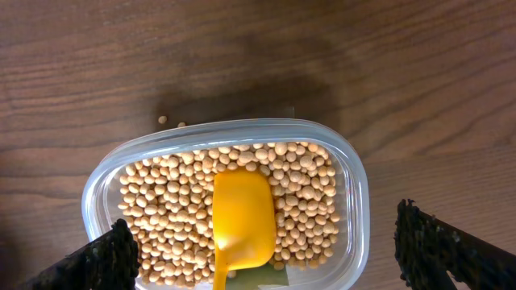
Advance the TCP 0.037 meters along its approach direction: would it remain short of the yellow scoop? Yes or no?
yes
distance left right from fingers to the yellow scoop? Measure in meters. Leave out the unit. Use signs: + is right.
-0.007
